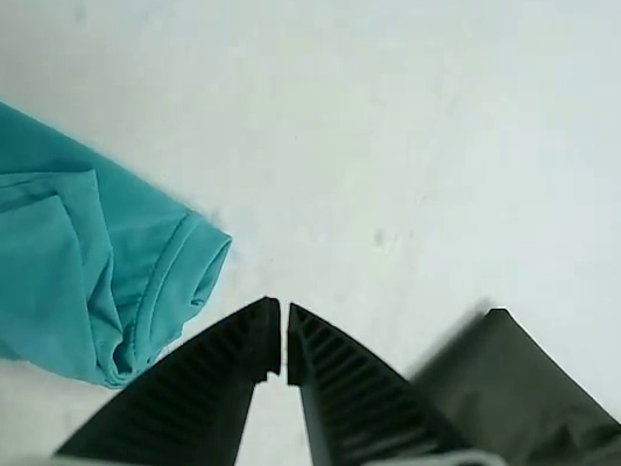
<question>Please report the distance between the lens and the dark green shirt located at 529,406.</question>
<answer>12 inches</answer>
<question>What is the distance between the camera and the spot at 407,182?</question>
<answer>12 inches</answer>
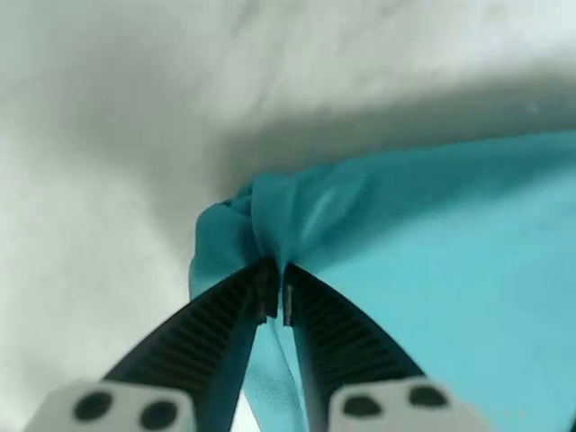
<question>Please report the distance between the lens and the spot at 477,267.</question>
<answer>6 inches</answer>
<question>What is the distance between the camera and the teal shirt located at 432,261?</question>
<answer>6 inches</answer>
